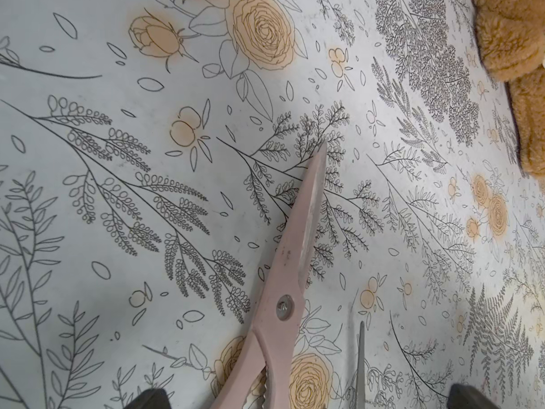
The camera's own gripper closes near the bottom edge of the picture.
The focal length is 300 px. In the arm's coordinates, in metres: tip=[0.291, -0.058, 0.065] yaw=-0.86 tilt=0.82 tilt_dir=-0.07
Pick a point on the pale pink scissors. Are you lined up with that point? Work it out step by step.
Pale pink scissors: at (269, 343)
Spot straight below the gripper: (232, 354)
Error right in the picture ~ 0.015 m
Error up in the picture ~ 0.004 m
Picture right, in the arm's axes = (cos(yaw), sin(yaw)) = (cos(-0.86), sin(-0.86)) = (0.652, -0.758)
Picture up, in the arm's axes = (-sin(yaw), cos(yaw)) = (0.758, 0.652)
Move = error right * picture right + error up * picture up = 0.015 * (0.652, -0.758) + 0.004 * (0.758, 0.652) = (0.013, -0.009) m
New position = tip + move = (0.291, -0.058) + (0.013, -0.009) = (0.304, -0.067) m
Length of the move = sqrt(0.013**2 + (-0.009)**2) = 0.016 m
Lined up (within 0.02 m)? 0.016 < 0.02, so yes
